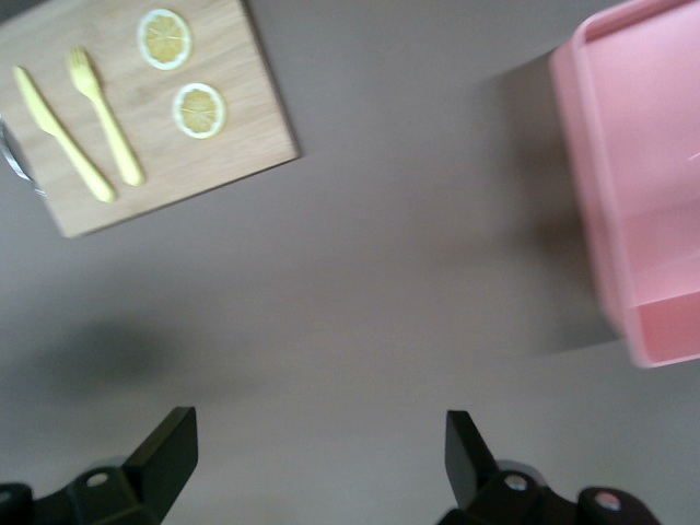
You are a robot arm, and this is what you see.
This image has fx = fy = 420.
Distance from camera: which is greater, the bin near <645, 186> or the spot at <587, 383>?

That's the spot at <587, 383>.

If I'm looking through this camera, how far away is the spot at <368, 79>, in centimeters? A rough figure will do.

I'd estimate 45 cm.

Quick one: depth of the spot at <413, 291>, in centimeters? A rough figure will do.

It's about 52 cm away.

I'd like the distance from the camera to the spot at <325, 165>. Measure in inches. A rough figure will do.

19 in, roughly.

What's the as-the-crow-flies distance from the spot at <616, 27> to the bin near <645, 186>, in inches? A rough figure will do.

Around 6 in.

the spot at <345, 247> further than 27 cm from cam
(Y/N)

Y.

